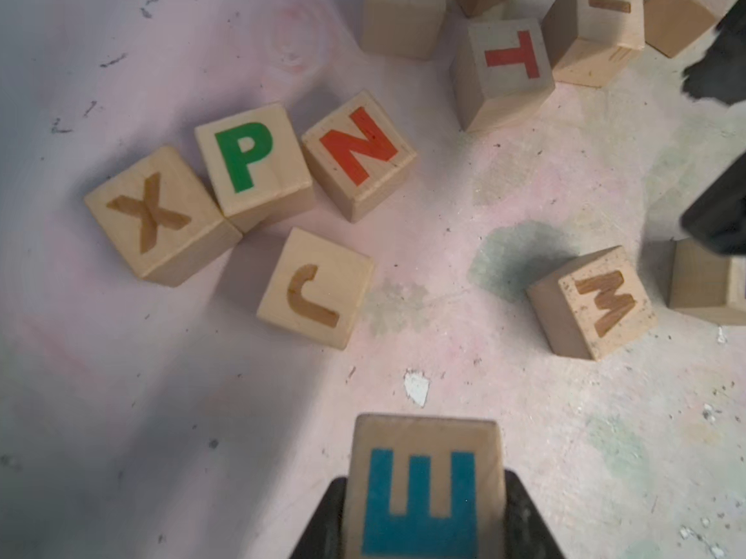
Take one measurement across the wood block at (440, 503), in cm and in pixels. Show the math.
Physical span ≈ 2.9 cm
Opposite edges: (344, 503), (505, 503)
Span in pixels = 505 - 344 = 161 px
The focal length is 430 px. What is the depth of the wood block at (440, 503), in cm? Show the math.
Depth = focal length × physical span / span in pixels = 430 × 2.9 / 161 = 7.7 cm
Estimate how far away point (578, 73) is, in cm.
18.2
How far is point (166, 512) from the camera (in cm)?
14.0
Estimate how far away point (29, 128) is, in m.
0.149
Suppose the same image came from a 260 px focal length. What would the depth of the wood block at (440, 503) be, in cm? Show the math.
Depth = focal length × physical span / span in pixels = 260 × 2.9 / 161 = 4.7 cm
